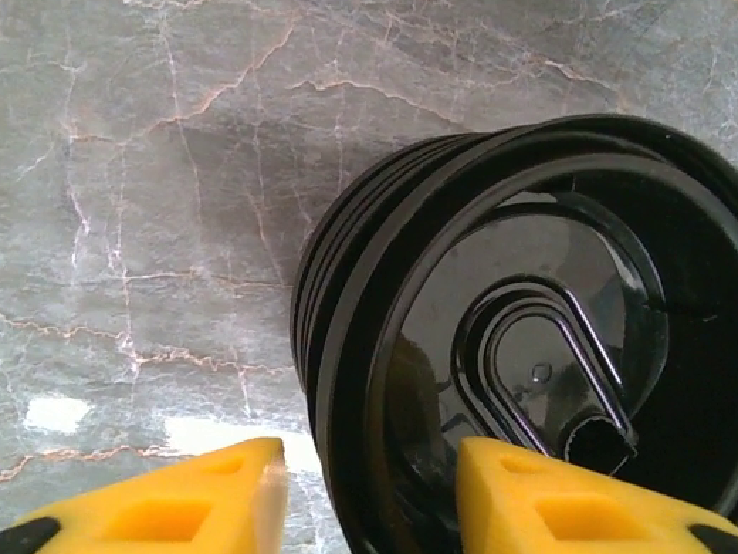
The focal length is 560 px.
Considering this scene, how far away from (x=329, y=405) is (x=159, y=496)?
2.6 centimetres

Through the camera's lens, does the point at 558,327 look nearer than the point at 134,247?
Yes

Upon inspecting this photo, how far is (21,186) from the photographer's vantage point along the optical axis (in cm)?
13.0

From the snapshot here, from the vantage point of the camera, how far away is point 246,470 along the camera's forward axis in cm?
7.8

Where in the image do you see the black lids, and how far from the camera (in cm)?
(555,340), 11.5 cm

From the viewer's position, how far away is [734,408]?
0.107 metres

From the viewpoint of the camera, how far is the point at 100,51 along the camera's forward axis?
0.419 feet

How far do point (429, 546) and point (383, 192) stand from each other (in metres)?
0.062

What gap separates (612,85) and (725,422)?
3.75 inches

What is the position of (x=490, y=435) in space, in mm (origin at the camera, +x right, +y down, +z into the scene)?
(25, 32, 114)

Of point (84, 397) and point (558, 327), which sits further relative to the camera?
point (84, 397)

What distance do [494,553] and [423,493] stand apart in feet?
0.117

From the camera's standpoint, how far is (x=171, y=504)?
0.072 m

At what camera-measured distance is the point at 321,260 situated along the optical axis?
0.384ft

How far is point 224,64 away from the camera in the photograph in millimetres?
134

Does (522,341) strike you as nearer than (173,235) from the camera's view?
Yes

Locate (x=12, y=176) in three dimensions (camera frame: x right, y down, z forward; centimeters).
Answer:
(-8.5, -2.4, 13.0)

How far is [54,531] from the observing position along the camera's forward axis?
6.2 cm
